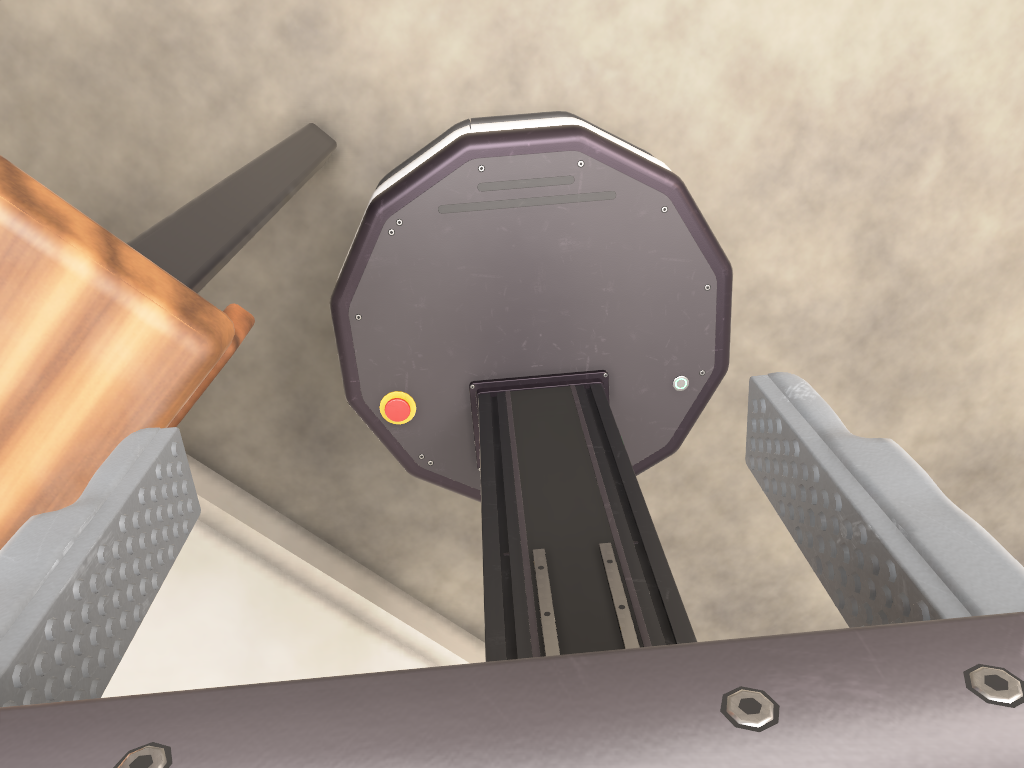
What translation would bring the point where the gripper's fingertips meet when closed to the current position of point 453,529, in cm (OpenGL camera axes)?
(-9.6, -24.8, -129.6)

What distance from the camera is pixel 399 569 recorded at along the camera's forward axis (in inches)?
58.59

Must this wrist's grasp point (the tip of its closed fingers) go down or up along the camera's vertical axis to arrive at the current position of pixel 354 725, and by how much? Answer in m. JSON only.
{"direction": "down", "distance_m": 0.017}

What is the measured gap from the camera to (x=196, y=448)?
1367mm

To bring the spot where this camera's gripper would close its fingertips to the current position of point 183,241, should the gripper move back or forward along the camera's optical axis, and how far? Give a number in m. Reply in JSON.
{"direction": "forward", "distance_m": 0.421}

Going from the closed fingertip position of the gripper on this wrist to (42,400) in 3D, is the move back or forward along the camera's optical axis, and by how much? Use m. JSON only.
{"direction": "forward", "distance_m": 0.266}

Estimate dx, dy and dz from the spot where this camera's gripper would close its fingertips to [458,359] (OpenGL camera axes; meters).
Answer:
(-0.060, 0.043, -0.883)

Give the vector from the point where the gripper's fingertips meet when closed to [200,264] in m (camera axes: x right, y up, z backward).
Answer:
(-0.212, 0.096, -0.413)

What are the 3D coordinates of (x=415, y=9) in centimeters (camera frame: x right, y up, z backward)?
(-13.2, 51.1, -111.4)

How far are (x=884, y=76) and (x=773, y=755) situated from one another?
1.321 meters

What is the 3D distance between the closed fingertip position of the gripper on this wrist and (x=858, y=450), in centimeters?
7.2

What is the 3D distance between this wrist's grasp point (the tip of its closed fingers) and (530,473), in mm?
696

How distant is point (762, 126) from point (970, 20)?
316 millimetres

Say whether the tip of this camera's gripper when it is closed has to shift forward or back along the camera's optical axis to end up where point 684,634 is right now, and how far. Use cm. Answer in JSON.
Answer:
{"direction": "forward", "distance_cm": 45.6}

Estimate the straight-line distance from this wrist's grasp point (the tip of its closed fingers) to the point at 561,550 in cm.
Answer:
58.3

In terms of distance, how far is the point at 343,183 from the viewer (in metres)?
1.203

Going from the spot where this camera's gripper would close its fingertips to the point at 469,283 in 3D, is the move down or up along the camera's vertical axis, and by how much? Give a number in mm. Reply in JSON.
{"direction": "up", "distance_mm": 136}

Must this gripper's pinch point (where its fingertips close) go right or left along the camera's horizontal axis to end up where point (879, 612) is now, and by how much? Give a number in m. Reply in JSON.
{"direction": "right", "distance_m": 0.058}

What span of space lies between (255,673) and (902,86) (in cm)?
126.5

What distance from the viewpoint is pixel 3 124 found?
45.11 inches
